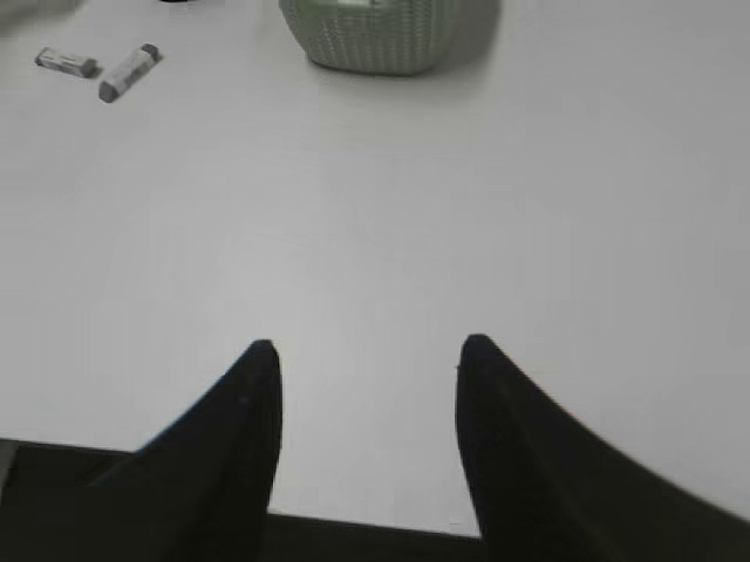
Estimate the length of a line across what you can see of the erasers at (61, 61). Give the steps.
Actual size ≈ 5.7 cm
Edges: (36, 55), (99, 71)
Size in the image = √((99 − 36)² + (71 − 55)²) = 65 px
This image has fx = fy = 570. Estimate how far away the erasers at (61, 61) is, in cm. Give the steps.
Depth = focal length × actual size / size in the image = 570 × 5.7 / 65 = 50.0 cm
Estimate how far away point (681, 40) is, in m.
0.47
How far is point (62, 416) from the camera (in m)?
0.36
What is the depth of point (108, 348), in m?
0.38
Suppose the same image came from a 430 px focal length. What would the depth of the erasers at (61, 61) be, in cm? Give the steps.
Depth = focal length × actual size / size in the image = 430 × 5.7 / 65 = 37.7 cm
